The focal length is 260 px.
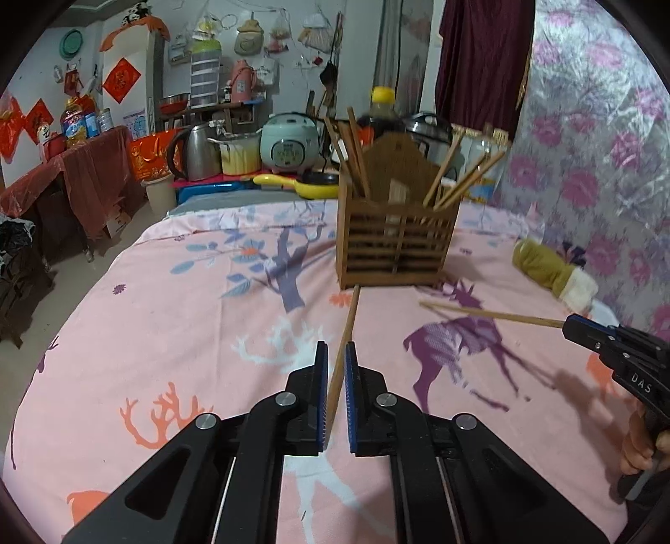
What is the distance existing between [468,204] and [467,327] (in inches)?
19.91

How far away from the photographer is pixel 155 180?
4.607 ft

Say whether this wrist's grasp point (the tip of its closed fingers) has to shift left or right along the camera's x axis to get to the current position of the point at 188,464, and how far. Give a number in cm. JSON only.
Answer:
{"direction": "left", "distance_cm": 3.8}

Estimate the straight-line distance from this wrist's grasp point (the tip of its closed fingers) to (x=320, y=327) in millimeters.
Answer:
142

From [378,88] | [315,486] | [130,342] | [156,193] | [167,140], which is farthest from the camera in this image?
[156,193]

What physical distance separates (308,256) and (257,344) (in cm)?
18.0

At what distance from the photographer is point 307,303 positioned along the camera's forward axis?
0.987 ft

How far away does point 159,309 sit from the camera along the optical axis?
265 millimetres

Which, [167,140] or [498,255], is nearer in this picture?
[498,255]

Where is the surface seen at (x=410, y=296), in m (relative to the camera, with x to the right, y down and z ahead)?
(0.096, 0.015, 0.326)

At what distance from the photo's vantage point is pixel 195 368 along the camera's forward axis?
20.8 centimetres

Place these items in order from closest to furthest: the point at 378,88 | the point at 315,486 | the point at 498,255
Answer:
1. the point at 315,486
2. the point at 378,88
3. the point at 498,255

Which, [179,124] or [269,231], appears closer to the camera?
[269,231]

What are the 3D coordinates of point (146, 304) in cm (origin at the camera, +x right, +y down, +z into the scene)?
(-24.9, 2.5, 27.0)

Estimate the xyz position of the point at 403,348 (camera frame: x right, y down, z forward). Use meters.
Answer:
(0.069, 0.065, 0.254)

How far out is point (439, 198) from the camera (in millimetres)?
324

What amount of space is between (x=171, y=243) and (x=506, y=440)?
56.6 cm

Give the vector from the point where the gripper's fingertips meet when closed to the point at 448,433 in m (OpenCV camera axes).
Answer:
(0.036, 0.012, -0.064)

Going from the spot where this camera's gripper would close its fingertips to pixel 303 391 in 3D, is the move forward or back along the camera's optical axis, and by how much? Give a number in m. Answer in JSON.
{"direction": "back", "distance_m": 0.044}

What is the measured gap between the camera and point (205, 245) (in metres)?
0.405

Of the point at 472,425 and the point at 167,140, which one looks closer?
the point at 472,425

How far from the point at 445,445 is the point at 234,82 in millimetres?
2216

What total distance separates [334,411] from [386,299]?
165mm

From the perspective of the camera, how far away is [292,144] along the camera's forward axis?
76.8cm

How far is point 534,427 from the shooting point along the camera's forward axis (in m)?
0.167

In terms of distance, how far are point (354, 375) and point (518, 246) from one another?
47.5cm

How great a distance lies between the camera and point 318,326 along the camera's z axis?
0.272m
